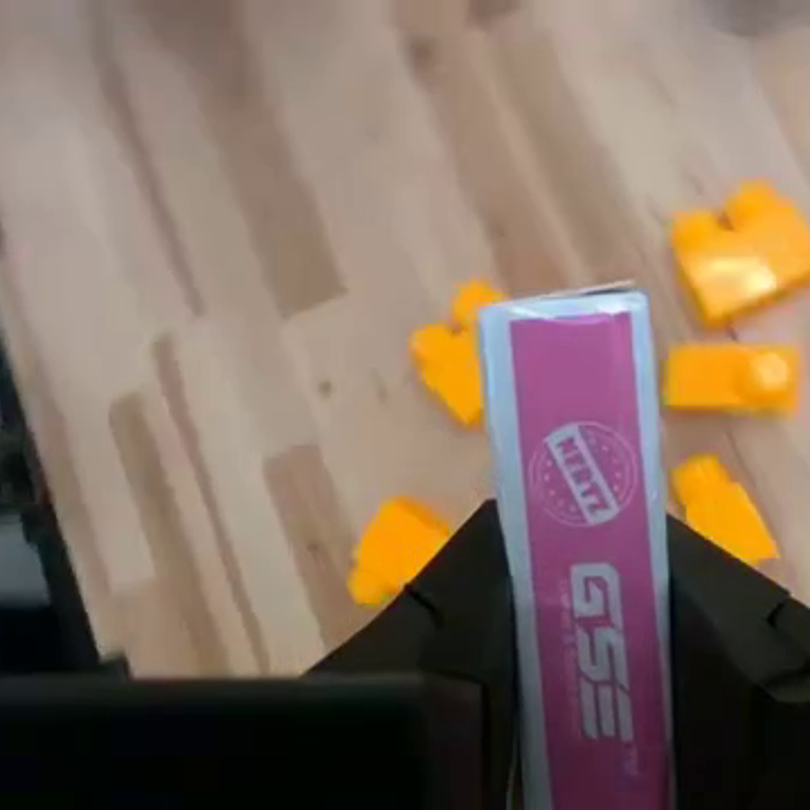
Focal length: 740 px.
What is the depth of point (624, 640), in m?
0.08
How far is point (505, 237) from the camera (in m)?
0.43
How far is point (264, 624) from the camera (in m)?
0.43
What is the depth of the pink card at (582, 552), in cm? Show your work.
Physical size: about 1.8 cm
Opposite edges: (507, 560), (666, 545)
Size in the image = sqrt((666 - 507)^2 + (560 - 545)^2) = 160 px
Depth = focal length * physical size / size in the image = 740 * 1.8 / 160 = 8.3 cm
